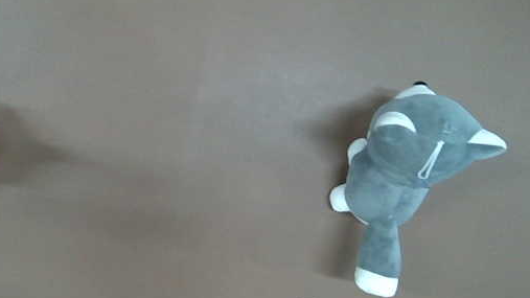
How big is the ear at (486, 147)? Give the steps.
True size ≈ 3.0 cm
Edges: (474, 135), (494, 155)
Apparent size = √((494 - 474)² + (155 - 135)²) = 28 px
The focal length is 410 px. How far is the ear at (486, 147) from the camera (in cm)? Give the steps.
Depth = focal length × true size / apparent size = 410 × 3.0 / 28 = 43.9 cm
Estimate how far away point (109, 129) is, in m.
0.607
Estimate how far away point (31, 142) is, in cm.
61.3
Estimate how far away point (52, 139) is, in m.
0.611
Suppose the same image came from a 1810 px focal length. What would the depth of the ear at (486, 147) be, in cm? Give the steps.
Depth = focal length × true size / apparent size = 1810 × 3.0 / 28 = 193.9 cm
